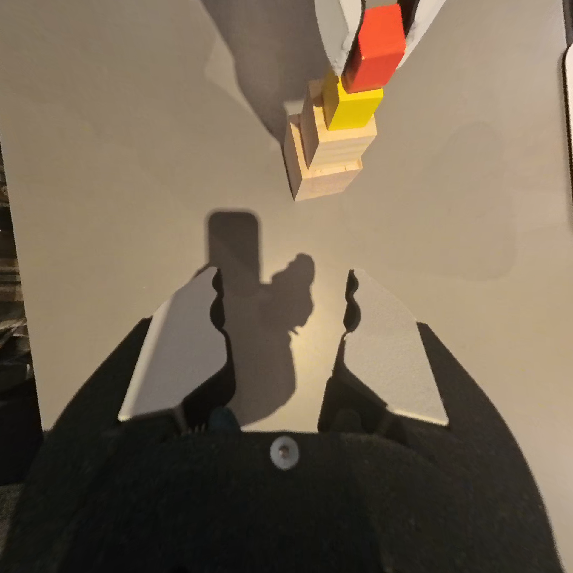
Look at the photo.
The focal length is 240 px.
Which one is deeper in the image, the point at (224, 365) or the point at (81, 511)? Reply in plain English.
The point at (224, 365).

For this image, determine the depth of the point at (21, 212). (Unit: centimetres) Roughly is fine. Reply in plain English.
The point at (21, 212) sits about 22 centimetres away.

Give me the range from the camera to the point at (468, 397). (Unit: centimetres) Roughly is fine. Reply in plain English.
Looks like 6 centimetres.

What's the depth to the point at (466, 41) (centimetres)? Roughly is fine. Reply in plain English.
Close to 25 centimetres.

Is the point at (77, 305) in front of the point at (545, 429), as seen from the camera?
Yes

